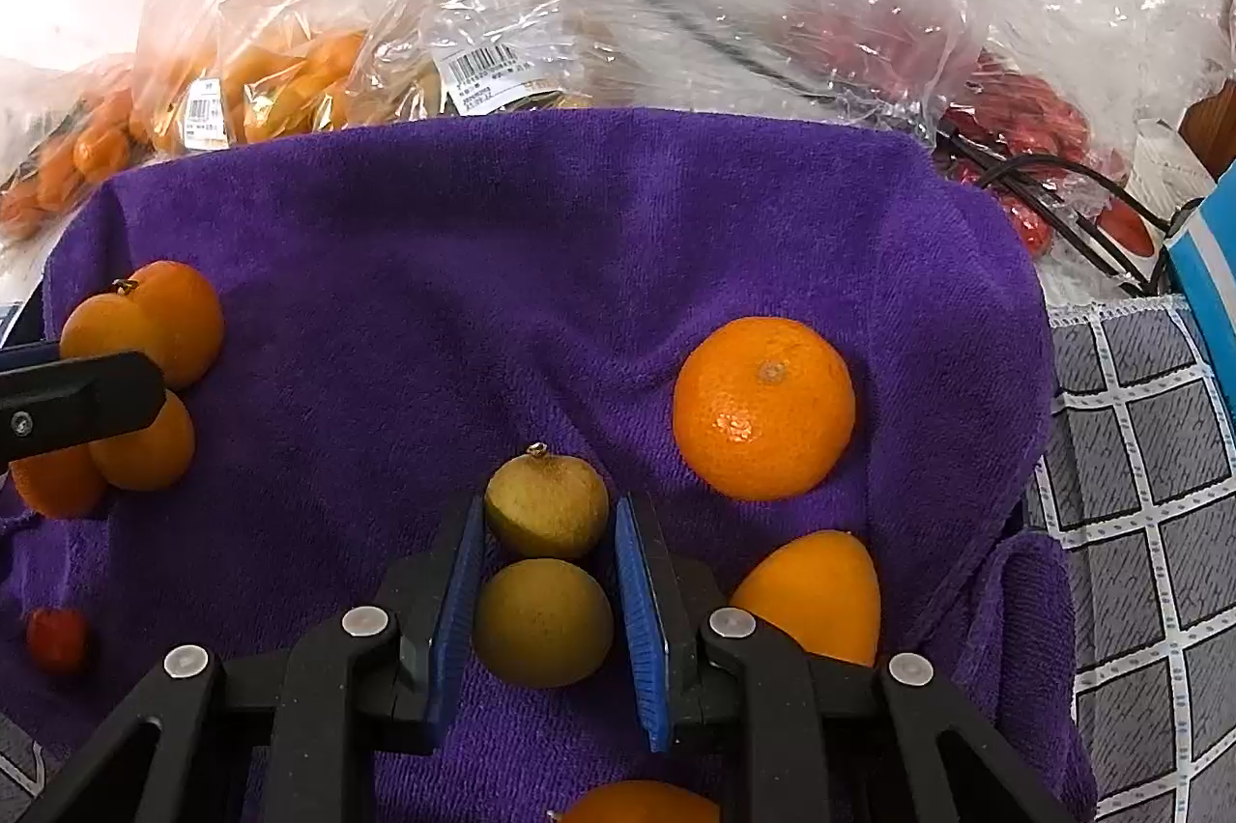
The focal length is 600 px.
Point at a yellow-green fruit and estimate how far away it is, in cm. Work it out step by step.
Pixel: (547, 504)
Endpoints: (485, 499), (609, 504)
Apparent size = √((609 - 485)² + (504 - 499)²) = 124 px
Real size ≈ 2.5 cm
Depth = focal length · real size / apparent size = 600 · 2.5 / 124 = 12.1 cm
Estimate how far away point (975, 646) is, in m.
0.08
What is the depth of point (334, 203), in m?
0.19
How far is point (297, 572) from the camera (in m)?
0.13
